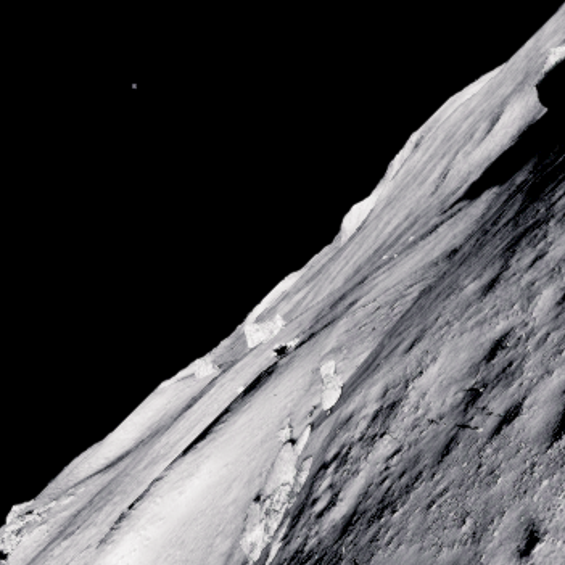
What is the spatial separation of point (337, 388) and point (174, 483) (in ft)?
32.5

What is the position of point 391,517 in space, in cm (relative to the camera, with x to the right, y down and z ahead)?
(150, 314, 725)

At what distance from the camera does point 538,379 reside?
6.52 m

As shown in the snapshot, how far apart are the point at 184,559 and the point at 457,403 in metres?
10.8

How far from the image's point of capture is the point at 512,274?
386 inches

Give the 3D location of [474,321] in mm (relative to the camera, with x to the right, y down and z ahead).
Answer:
(3585, 693, 9523)

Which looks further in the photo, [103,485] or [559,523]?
[103,485]

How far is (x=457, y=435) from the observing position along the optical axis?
7.32 meters

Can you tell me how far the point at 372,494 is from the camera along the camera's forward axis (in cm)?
836

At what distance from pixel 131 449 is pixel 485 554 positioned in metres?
63.6

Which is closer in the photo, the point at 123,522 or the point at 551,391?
the point at 551,391

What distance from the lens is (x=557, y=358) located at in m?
6.48

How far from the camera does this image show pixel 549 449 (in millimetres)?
5317

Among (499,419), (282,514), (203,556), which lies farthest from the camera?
(203,556)

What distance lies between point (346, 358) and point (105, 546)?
1149 cm

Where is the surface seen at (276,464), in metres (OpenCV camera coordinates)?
(-0.11, 4.39, 13.17)

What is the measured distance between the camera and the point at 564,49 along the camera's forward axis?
81.7 ft

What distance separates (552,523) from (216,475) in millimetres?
14190

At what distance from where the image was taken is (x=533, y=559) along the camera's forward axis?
4.49m

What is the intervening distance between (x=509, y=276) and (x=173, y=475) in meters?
15.7

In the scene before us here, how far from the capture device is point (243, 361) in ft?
128

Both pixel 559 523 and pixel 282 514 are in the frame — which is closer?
pixel 559 523

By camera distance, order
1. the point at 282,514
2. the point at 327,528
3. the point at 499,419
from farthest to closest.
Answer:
the point at 282,514 → the point at 327,528 → the point at 499,419
